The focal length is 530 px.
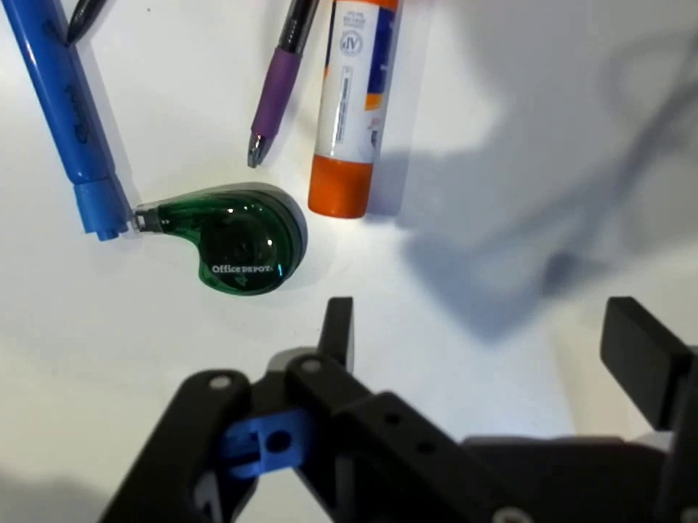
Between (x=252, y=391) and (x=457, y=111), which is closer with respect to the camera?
(x=252, y=391)

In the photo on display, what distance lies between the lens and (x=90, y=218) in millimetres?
267

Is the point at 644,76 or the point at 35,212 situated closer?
the point at 644,76

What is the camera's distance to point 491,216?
0.263 metres

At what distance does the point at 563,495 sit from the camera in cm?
8.1

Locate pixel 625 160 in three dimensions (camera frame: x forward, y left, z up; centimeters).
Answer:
(24.8, -13.3, 4.8)

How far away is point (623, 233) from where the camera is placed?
0.257 metres

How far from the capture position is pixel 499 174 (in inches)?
10.13

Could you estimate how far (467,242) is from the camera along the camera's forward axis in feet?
0.878

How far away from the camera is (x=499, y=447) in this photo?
0.306 ft

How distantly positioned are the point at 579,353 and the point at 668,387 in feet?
0.523

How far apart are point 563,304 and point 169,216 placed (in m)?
0.203

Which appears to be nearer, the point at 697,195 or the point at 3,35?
the point at 697,195

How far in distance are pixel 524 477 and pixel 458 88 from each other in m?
0.205

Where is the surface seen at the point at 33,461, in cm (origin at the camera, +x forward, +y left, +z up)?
(33.4, 19.0, -12.1)

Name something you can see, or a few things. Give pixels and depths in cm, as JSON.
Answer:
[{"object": "purple pen", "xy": [278, 90], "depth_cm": 25.0}, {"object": "green correction tape", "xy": [242, 239], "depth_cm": 25.6}]

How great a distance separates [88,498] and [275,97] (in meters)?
0.268

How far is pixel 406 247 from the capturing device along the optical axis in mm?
272
